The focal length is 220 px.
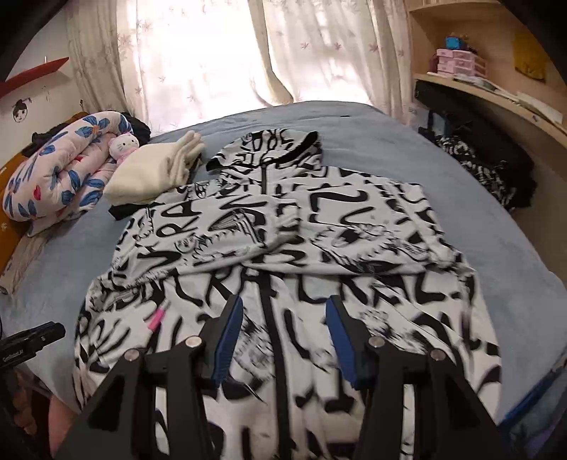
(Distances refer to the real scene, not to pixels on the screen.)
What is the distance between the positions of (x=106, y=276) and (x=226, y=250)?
248 mm

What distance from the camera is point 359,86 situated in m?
1.047

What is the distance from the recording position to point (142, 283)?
11.97 inches

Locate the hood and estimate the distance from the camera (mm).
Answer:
(273, 149), 624 mm

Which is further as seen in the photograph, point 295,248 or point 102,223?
point 102,223

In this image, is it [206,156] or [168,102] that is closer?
[206,156]

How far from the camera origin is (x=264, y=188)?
0.470m

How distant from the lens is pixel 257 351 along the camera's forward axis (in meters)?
0.209

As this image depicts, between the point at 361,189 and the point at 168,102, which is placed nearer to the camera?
the point at 361,189

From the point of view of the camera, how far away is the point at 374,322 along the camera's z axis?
8.32 inches

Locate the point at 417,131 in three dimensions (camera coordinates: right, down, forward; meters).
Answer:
(0.834, -0.707, 1.027)

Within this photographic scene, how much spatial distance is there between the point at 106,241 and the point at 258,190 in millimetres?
434

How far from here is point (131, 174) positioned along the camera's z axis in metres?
0.483

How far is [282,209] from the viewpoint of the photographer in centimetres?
35.6

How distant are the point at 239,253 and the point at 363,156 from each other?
44.4 centimetres

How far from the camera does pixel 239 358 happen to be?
0.659 feet

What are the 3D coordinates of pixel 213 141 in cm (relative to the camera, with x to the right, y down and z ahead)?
(-28.7, -41.9, 77.8)

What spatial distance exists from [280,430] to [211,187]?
20.63 inches
